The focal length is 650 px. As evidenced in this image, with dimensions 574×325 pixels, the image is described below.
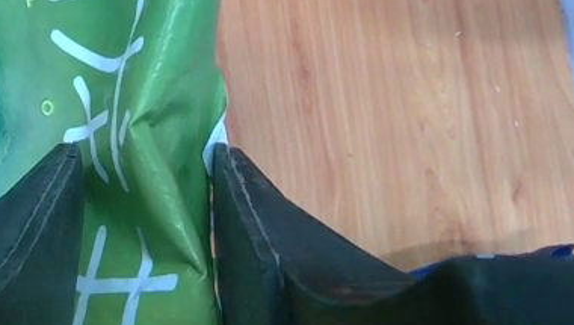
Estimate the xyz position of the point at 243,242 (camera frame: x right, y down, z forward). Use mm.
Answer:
(-7, 12, 99)

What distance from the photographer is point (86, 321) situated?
0.443 ft

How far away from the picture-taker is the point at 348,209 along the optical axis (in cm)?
40.4

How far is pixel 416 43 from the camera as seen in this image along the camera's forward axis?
45.5 centimetres

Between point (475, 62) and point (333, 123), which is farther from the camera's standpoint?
point (475, 62)

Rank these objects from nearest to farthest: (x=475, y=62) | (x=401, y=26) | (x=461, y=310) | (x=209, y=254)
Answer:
1. (x=461, y=310)
2. (x=209, y=254)
3. (x=401, y=26)
4. (x=475, y=62)

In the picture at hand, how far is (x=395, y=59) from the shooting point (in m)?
0.44

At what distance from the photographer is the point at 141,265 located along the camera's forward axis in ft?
0.44

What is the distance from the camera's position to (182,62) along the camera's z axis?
125 millimetres

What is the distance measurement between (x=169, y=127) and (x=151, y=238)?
0.02 metres

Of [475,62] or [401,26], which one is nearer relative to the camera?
[401,26]

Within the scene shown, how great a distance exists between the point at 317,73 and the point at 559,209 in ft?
0.74

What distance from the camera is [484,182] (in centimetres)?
47.8

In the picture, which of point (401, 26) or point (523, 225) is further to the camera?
point (523, 225)

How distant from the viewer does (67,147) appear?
0.14 m

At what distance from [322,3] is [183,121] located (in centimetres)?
29.8

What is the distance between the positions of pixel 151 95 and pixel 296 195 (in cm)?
26.5

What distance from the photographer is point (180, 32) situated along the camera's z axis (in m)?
0.12

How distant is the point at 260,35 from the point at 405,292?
1.128 ft

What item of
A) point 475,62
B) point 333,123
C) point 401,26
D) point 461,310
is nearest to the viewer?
point 461,310

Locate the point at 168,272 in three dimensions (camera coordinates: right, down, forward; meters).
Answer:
(-0.024, 0.022, 0.131)

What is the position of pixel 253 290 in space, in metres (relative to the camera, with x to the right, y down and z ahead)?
(-0.005, 0.017, 0.092)

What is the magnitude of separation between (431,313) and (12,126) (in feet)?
0.43
